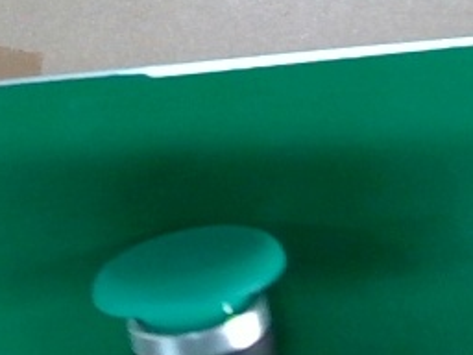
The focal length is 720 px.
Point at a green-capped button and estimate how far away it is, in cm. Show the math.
Location: (180, 283)
Endpoints: (95, 299), (285, 261)
Size in pixels = sqrt((285 - 95)^2 + (299 - 261)^2) = 194 px
Real size: about 4.0 cm
Distance from the camera = focal length * real size / size in pixels = 720 * 4.0 / 194 = 14.8 cm
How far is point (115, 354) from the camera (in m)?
0.16
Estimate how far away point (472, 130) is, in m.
0.15
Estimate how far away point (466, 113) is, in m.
0.15
